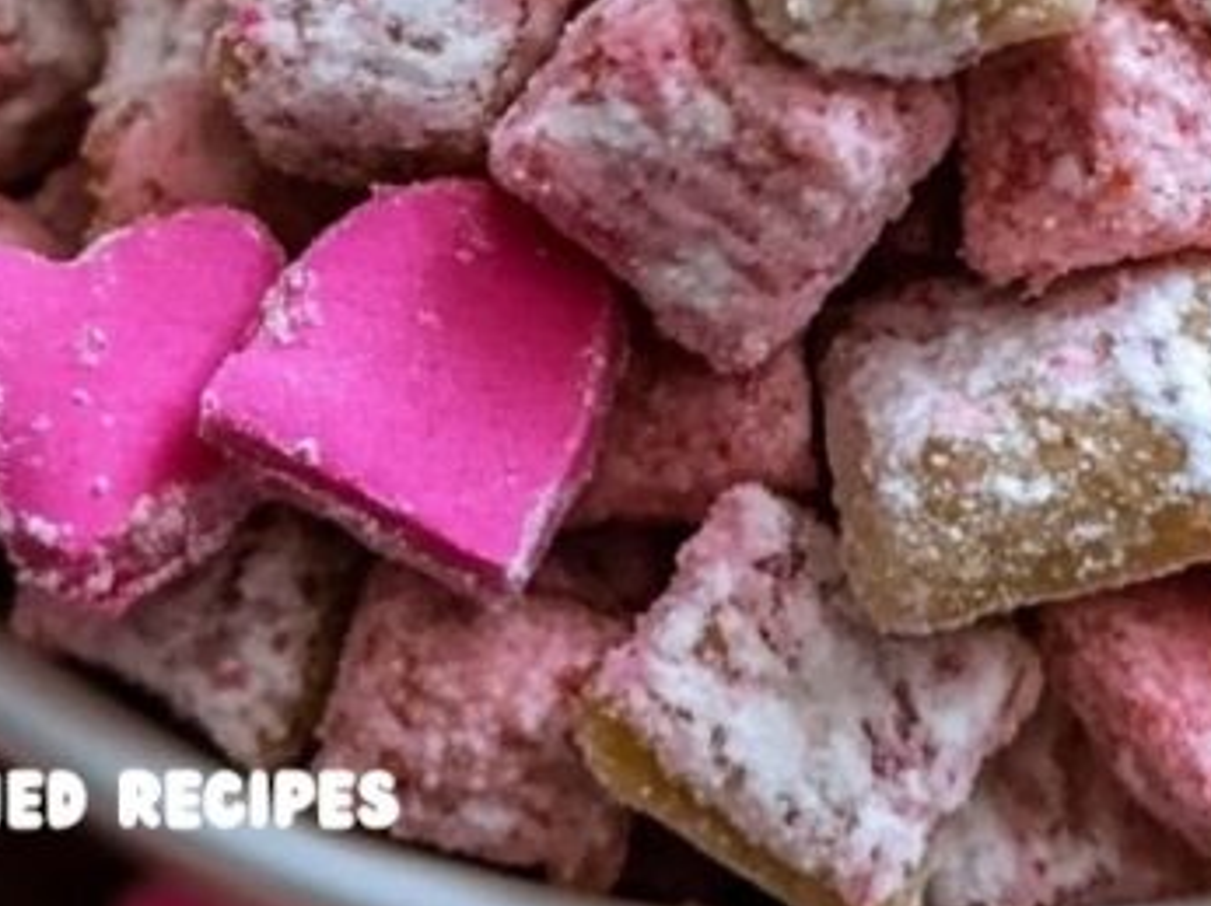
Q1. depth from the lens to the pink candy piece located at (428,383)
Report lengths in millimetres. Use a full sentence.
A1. The pink candy piece located at (428,383) sits 264 millimetres from the camera.

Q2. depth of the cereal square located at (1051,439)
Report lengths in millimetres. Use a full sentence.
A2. The cereal square located at (1051,439) sits 264 millimetres from the camera.

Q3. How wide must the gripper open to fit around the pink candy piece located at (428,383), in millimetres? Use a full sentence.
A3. Edge to edge, the pink candy piece located at (428,383) spans 18 millimetres.

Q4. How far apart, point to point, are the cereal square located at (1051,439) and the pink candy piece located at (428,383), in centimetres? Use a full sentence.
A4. Going straight from the cereal square located at (1051,439) to the pink candy piece located at (428,383) covers 3.0 centimetres.

